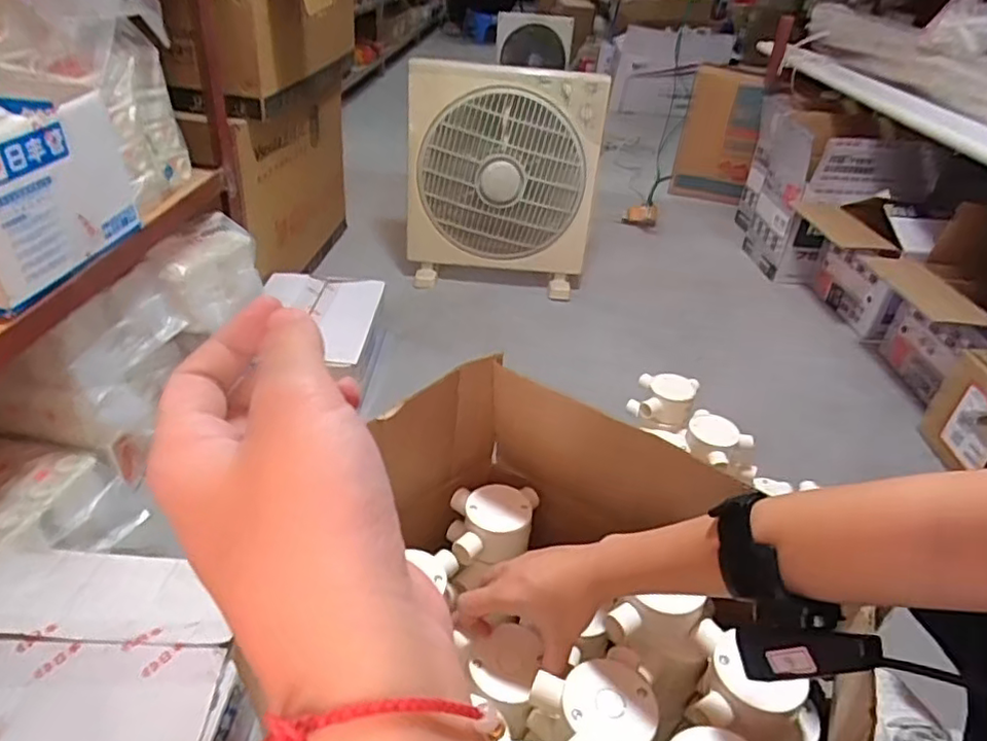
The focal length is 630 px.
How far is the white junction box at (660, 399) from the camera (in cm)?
92.6
